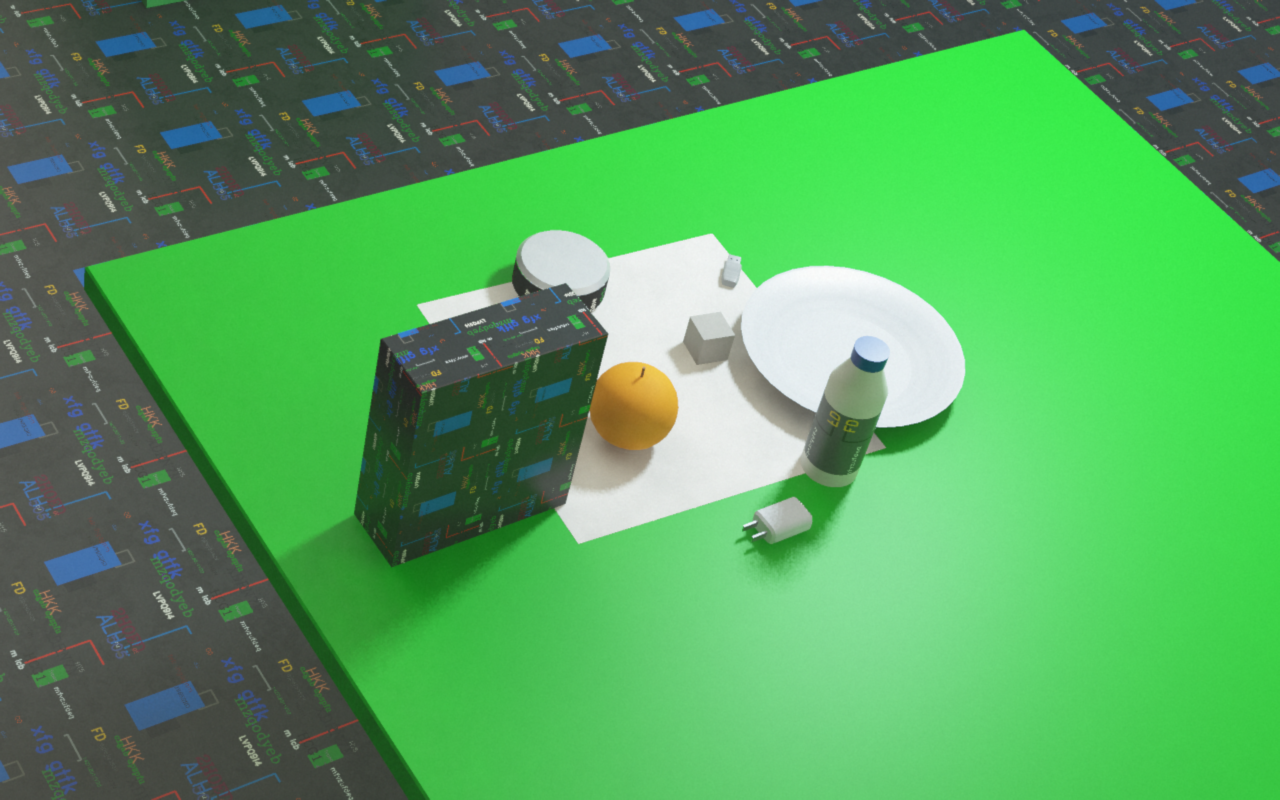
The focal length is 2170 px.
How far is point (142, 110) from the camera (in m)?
3.348
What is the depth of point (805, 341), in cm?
196.1
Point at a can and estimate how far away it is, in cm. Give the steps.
Position in the image: (561, 265)
Edges: (516, 258), (608, 277)
Span in the image = √((608 - 516)² + (277 - 258)²) = 94 px
True span ≈ 8.3 cm
Depth = focal length · true span / span in the image = 2170 · 8.3 / 94 = 191.6 cm
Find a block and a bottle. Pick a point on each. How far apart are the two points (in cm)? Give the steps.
Block: pixel (708, 338), depth ≈ 189.8 cm
Bottle: pixel (847, 415), depth ≈ 178.4 cm
Difference across the image ≈ 12.9 cm
Depth difference = 189.8 - 178.4 = 11.4 cm
Straight-line distance = √(difference across the image² + depth difference²) = √(12.9² + 11.4²) = 17.2 cm
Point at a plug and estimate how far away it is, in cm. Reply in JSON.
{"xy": [780, 521], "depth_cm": 177.7}
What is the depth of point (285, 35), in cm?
355.2
